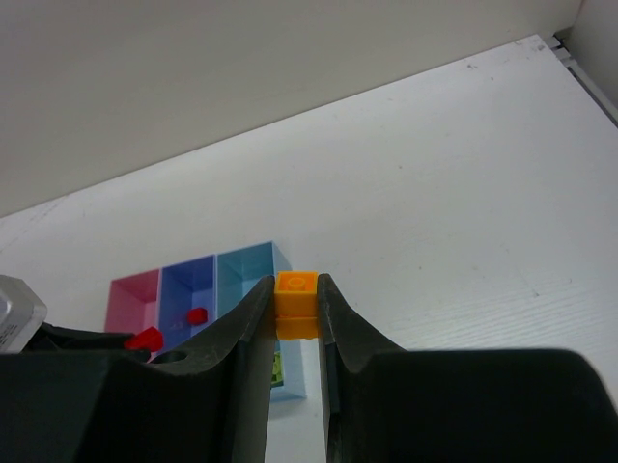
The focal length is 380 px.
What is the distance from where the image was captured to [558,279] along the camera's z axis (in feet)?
1.322

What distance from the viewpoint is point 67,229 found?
0.659 m

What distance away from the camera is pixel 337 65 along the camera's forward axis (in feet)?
1.860

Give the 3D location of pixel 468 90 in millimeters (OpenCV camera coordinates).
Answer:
(234, -213, 560)

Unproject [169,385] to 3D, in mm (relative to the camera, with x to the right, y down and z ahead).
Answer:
(-16, 17, 42)

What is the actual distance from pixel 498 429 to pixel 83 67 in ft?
2.038

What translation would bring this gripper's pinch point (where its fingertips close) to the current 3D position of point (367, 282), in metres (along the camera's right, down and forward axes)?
(0.073, 0.039, 0.313)

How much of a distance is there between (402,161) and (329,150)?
0.112 meters

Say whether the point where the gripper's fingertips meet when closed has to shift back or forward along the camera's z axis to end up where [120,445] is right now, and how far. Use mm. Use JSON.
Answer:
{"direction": "back", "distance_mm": 117}

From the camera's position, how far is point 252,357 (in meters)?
0.076

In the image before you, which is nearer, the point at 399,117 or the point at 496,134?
the point at 496,134

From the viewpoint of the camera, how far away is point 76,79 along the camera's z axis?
51.8 centimetres

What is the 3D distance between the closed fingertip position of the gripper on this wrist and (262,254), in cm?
31.6

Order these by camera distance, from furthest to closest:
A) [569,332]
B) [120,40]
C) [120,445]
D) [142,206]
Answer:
1. [142,206]
2. [120,40]
3. [569,332]
4. [120,445]

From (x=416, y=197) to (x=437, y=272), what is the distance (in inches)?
4.28

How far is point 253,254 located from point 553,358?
43.4 centimetres

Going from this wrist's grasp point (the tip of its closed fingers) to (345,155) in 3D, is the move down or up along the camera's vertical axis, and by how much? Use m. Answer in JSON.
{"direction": "up", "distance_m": 0.135}

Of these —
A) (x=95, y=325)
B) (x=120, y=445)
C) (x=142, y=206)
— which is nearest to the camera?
(x=120, y=445)

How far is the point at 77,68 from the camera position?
0.505 meters

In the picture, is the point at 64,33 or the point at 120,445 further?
the point at 64,33

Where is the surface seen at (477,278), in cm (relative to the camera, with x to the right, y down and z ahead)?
(18.7, 5.0, 42.7)

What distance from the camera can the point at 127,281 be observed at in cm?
48.4

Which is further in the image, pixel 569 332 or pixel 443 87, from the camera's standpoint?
pixel 443 87

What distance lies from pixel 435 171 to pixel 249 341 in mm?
474

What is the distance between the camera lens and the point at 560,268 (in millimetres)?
407

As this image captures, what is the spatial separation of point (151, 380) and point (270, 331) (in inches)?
2.74

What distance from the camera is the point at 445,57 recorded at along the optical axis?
0.586 m
